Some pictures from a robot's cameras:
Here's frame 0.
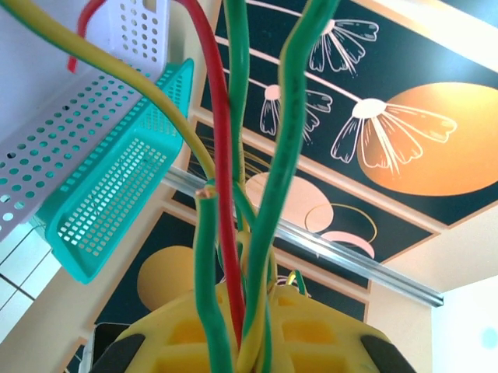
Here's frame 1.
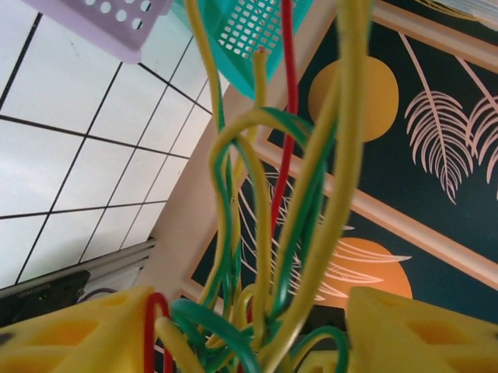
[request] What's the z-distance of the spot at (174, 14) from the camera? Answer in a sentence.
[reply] I'd estimate 0.36 meters.
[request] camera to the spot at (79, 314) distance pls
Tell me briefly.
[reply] Somewhere near 0.07 meters.
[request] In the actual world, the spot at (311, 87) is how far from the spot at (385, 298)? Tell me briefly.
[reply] 0.61 meters or so.
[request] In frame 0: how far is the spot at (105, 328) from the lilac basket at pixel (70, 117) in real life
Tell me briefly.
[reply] Around 0.28 meters.
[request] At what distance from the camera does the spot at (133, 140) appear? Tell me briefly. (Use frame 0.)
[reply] Roughly 0.66 meters.
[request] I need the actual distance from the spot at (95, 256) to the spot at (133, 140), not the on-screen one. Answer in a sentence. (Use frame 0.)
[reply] The distance is about 0.26 meters.
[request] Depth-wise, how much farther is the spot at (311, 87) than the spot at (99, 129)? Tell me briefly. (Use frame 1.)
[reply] 0.28 meters, approximately.
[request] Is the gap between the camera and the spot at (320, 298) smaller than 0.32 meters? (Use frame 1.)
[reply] no
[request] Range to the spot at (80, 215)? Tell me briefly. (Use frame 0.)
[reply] Roughly 0.55 meters from the viewpoint.
